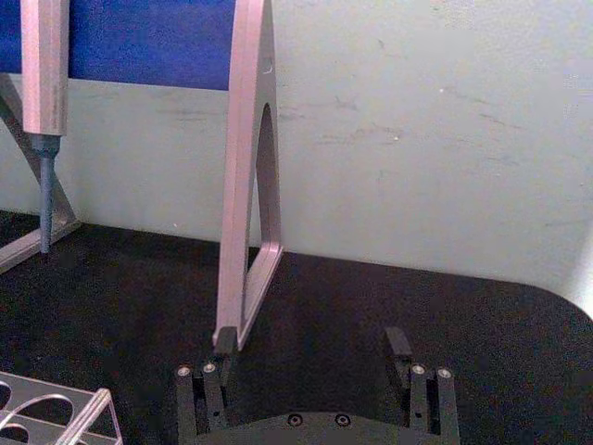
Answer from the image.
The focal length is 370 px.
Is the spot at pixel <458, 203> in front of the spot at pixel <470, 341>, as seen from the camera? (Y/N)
N
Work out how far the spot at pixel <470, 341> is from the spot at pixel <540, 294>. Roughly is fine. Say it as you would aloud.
one hundred thirty-one millimetres
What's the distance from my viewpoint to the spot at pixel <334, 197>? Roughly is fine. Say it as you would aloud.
four hundred twenty millimetres
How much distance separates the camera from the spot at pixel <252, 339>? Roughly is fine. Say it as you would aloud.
three hundred twenty-four millimetres
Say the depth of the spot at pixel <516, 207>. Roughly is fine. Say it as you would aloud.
three hundred eighty-eight millimetres
